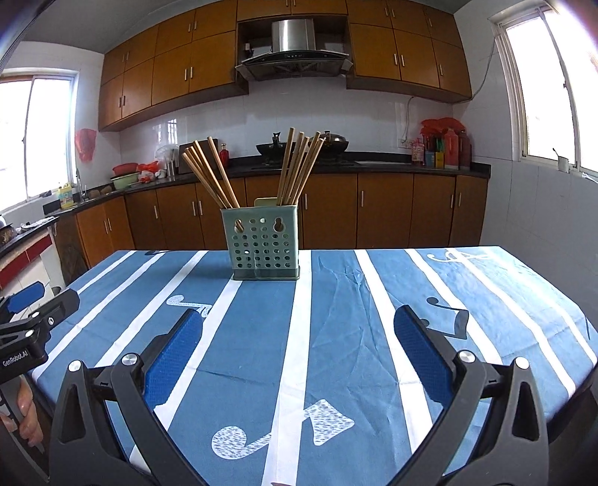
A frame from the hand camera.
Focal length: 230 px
depth of the spot at pixel (311, 74)
1.63 m
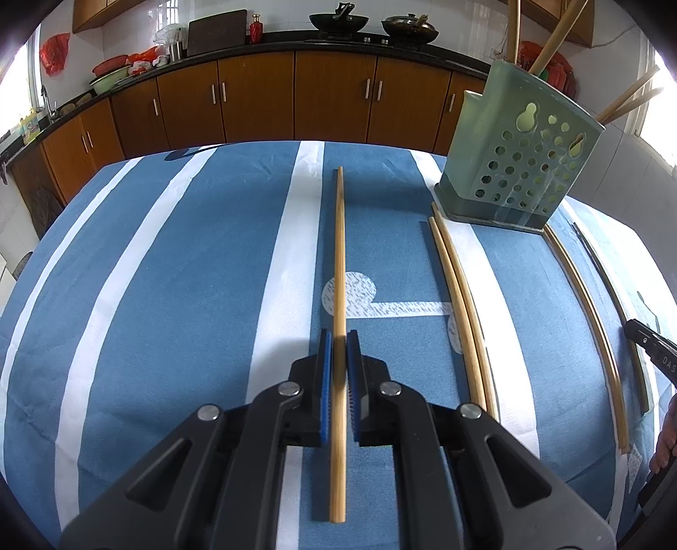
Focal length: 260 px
depth of the spot at pixel (462, 339)
0.13 m
